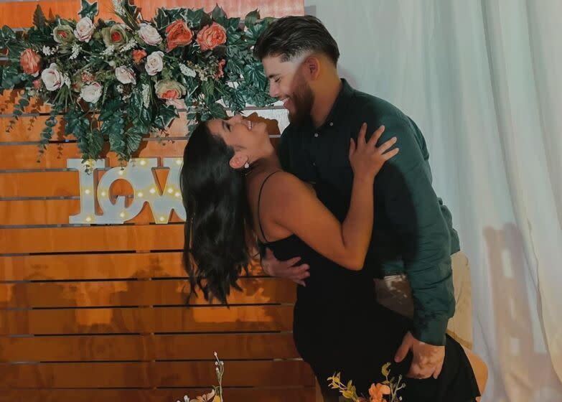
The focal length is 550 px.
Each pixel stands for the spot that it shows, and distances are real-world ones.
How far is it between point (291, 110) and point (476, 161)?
1.29 meters

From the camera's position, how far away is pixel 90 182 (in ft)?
9.18

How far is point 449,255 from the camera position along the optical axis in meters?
1.73

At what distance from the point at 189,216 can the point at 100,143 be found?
1021mm

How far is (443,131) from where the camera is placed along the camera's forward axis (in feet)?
9.39

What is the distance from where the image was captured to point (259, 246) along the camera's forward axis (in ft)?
7.30

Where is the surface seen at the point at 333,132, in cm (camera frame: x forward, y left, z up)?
(189, -18, 24)

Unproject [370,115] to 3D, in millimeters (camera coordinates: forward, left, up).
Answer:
(1785, -291, 278)

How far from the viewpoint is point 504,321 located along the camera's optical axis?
9.40 ft

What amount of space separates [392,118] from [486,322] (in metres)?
1.61

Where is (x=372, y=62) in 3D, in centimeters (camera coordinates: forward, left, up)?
(287, -48, 72)

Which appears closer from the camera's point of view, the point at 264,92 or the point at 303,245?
the point at 303,245

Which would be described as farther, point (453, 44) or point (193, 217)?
point (453, 44)

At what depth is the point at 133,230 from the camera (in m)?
2.84

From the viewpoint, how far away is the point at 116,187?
2.82 metres

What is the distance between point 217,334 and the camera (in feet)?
9.43

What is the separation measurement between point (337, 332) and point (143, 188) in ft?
4.72

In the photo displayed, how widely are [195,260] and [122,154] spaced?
3.01 feet

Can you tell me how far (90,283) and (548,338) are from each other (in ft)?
7.68

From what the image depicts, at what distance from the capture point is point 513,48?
2.72 m
